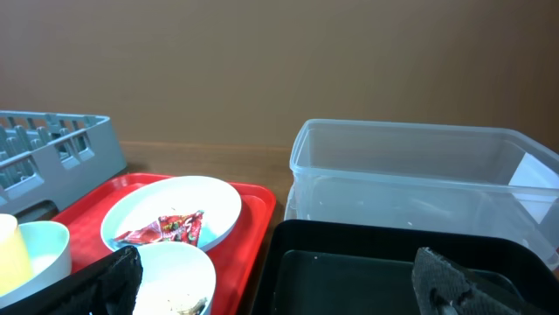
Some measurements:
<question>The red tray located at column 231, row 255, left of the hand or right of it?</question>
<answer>left</answer>
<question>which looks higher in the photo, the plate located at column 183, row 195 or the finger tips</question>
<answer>the plate located at column 183, row 195</answer>
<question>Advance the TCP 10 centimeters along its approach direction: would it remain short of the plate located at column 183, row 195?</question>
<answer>yes</answer>
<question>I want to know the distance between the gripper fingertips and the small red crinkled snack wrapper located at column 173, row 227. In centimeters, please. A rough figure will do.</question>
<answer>approximately 27 centimeters</answer>
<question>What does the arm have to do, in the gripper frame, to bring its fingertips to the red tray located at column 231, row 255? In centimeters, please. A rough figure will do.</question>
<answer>left by 6 centimeters, down by 18 centimeters, forward by 19 centimeters</answer>
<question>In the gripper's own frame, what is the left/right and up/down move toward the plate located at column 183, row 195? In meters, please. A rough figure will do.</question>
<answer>left by 0.15 meters, down by 0.18 meters</answer>
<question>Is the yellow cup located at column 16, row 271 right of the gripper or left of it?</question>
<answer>left</answer>
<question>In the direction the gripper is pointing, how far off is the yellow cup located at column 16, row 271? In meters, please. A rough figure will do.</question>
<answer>approximately 0.12 meters</answer>
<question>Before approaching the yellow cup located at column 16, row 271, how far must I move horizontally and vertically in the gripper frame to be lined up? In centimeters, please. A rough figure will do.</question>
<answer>left by 24 centimeters, down by 13 centimeters</answer>
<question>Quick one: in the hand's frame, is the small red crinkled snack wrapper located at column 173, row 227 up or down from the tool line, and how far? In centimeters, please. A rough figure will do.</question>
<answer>down by 14 centimeters</answer>
